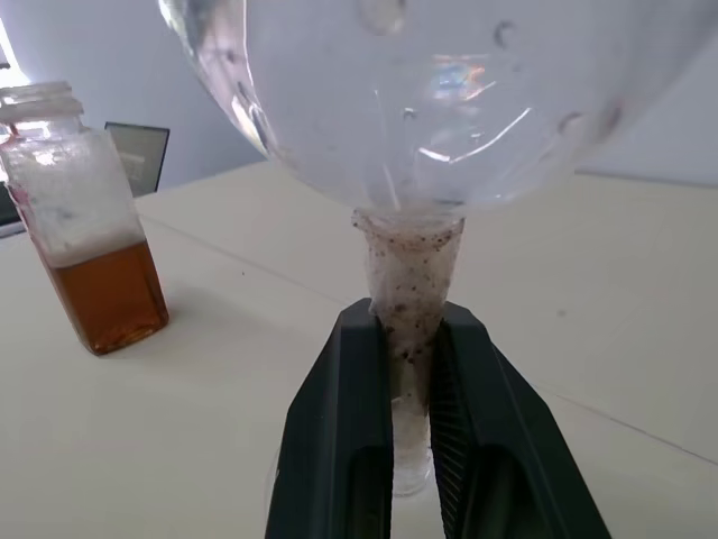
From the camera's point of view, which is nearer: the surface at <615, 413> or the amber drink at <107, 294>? surface at <615, 413>
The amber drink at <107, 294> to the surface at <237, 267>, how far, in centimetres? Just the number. 11.9
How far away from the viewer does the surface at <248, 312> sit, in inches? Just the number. 12.5
